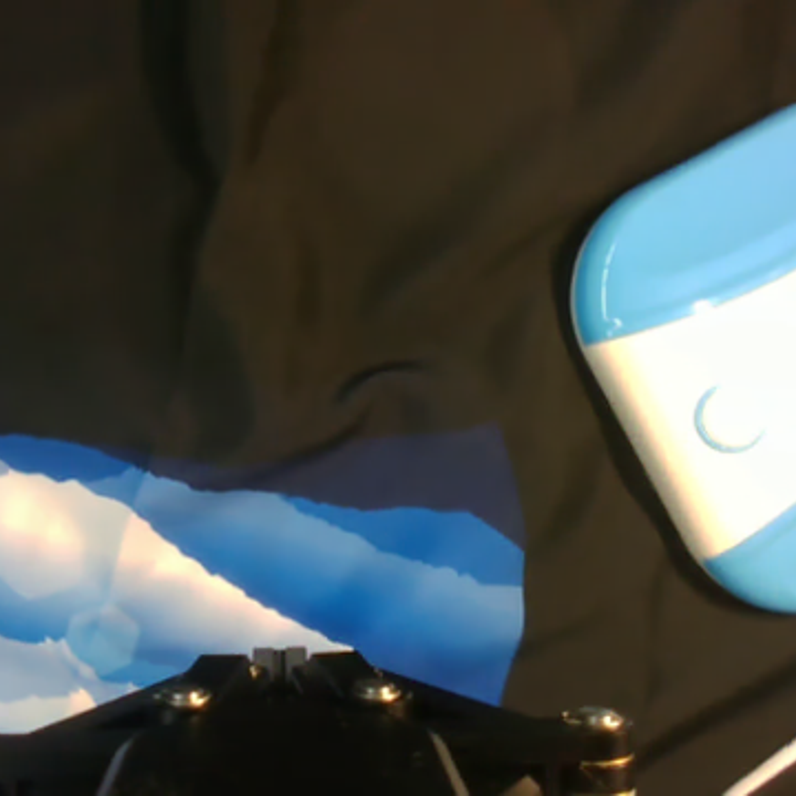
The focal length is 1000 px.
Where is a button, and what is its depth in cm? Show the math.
Position in the image: (726, 412)
Edges: (713, 389), (743, 450)
Size in the image = √((743 - 713)² + (450 - 389)²) = 68 px
Actual size ≈ 2.4 cm
Distance = focal length · actual size / size in the image = 1000 · 2.4 / 68 = 35.3 cm
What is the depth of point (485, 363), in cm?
37.4
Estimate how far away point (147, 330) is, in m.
0.356
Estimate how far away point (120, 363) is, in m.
0.355
